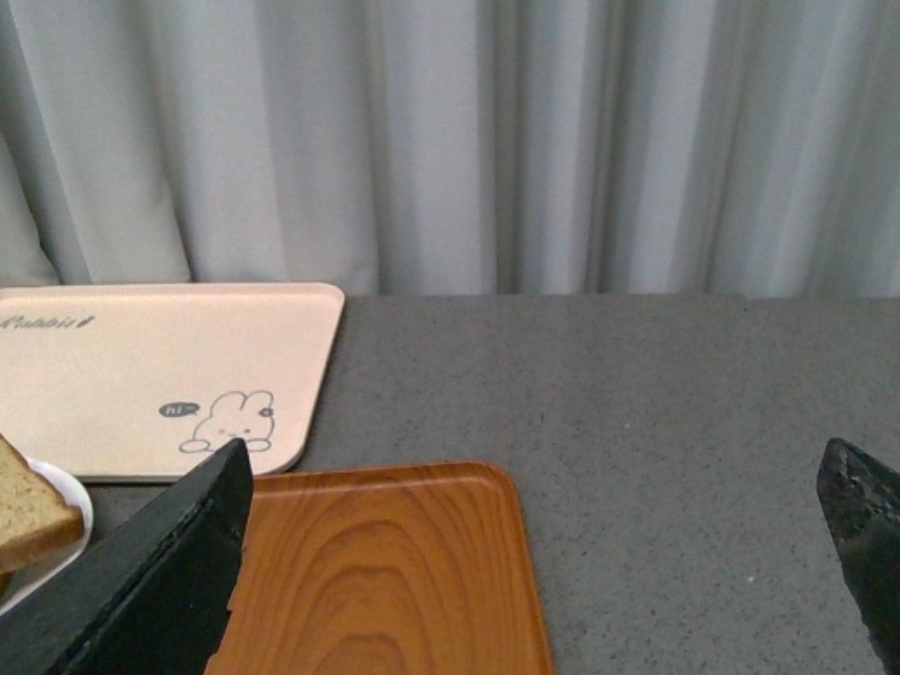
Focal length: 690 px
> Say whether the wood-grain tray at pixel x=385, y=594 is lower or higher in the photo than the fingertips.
Lower
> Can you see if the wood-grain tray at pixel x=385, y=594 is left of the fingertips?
Yep
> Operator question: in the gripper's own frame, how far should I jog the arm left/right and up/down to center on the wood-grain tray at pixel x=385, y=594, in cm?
5.6cm to the left, 28.2cm down
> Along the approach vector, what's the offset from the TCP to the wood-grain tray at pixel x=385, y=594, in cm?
18.7cm
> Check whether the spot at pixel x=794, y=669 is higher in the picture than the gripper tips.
Nope
